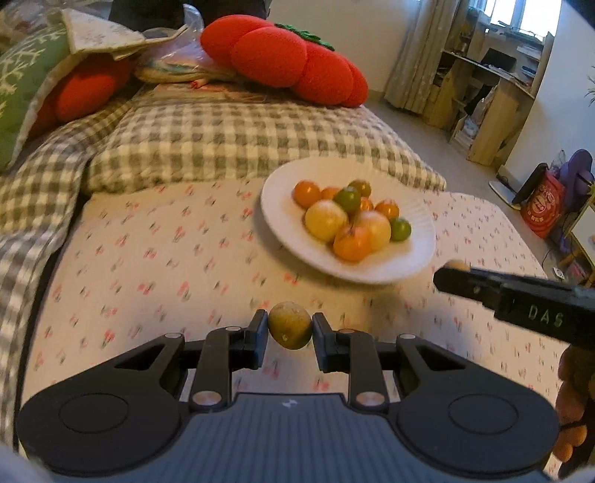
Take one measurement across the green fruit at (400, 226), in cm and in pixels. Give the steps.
Actual size ~ 2.7 cm
Opposite edges: (400, 217), (401, 241)
Apparent size = sqrt((401 - 400)**2 + (241 - 217)**2) = 24 px
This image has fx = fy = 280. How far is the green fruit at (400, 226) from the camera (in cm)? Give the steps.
Depth = focal length * actual size / apparent size = 280 * 2.7 / 24 = 31.5 cm
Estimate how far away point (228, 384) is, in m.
0.067
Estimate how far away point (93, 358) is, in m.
0.193
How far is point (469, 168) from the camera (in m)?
1.506
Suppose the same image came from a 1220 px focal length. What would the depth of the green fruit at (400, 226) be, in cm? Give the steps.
Depth = focal length * actual size / apparent size = 1220 * 2.7 / 24 = 137.2 cm
